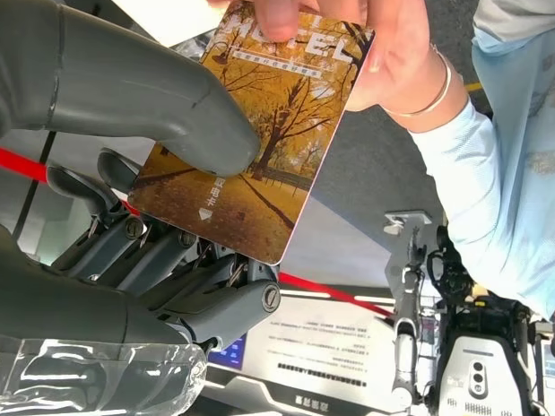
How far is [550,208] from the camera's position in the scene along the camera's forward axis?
0.514 meters

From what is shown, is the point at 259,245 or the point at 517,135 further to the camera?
the point at 517,135

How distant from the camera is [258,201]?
4.88 inches

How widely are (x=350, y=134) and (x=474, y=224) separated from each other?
1927 millimetres

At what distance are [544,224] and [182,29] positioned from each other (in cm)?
55.5

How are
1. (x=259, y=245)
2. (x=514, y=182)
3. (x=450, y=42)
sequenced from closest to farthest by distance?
1. (x=259, y=245)
2. (x=514, y=182)
3. (x=450, y=42)

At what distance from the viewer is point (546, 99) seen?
1.807 feet

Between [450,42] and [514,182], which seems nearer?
[514,182]

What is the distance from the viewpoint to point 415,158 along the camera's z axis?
2.564 m

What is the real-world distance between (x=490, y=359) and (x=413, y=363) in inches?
12.26

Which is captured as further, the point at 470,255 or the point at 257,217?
the point at 470,255

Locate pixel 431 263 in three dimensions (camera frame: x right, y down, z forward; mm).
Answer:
(737, 267, 1915)

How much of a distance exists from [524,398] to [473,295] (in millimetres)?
419

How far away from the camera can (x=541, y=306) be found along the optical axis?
1.761 ft

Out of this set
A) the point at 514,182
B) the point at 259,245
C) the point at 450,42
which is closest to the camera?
the point at 259,245

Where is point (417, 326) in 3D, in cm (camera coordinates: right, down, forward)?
(63.0, 54.0, 179.1)

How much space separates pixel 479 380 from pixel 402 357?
322 millimetres

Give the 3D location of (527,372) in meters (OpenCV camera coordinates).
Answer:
(0.972, 0.643, 1.566)

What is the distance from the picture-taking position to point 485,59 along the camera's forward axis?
0.657 metres

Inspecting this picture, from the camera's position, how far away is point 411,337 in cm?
178.3

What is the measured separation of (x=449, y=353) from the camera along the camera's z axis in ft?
5.335

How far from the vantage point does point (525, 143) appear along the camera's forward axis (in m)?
0.549

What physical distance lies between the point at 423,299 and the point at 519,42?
1.421 meters
